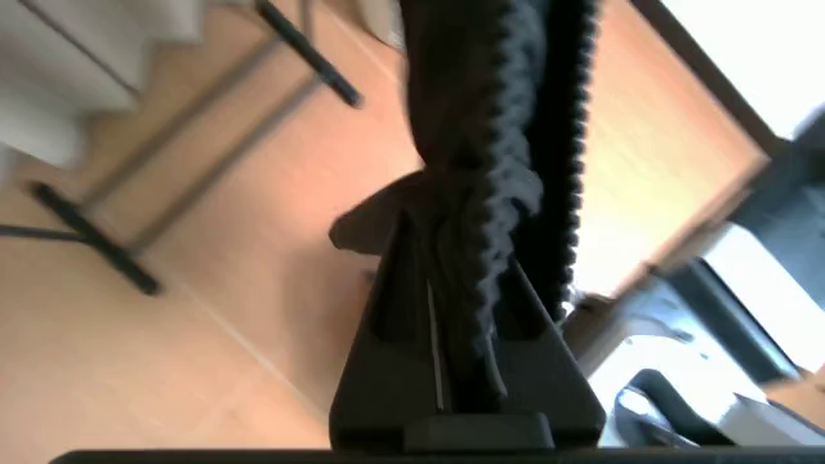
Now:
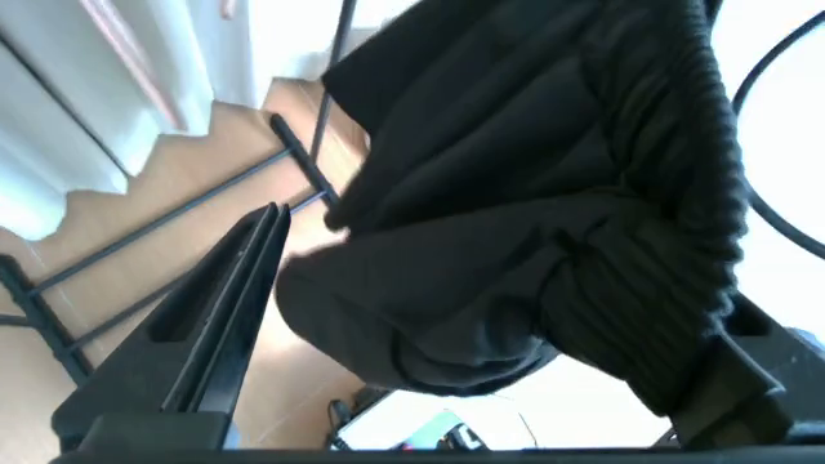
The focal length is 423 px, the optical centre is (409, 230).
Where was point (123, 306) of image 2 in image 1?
[159, 216]
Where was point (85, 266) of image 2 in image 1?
[116, 183]
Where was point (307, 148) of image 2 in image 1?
[301, 30]
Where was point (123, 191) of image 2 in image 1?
[130, 107]
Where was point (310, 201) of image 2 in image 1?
[318, 89]
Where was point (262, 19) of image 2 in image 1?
out of view
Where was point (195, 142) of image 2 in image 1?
[190, 47]
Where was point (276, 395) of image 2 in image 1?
[317, 279]
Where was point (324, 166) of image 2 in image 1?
[322, 47]
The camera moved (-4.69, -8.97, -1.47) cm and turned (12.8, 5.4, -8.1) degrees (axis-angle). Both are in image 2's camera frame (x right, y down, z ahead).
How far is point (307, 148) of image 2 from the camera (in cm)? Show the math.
In image 1: (301, 30)
Lens distortion: small
With the camera's turn undone = (301, 30) rotated by (-12.8, -5.4, 8.1) degrees = (289, 118)
Shift in y = 118 - 148 = -30 px
Pixels from centre = 118 - 230 = -112 px
Depth = (focal length × move down - pixels from centre × move ahead) / shift = (423 × (-8.97) - (-112) × (-1.47)) / (-30) = (-3794.31 - 164.64) / (-30) = -3958.95 / (-30) = 132.0 cm
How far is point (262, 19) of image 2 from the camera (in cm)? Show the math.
In image 1: out of view, so can't triangulate
Depth ≈ 91.8 cm
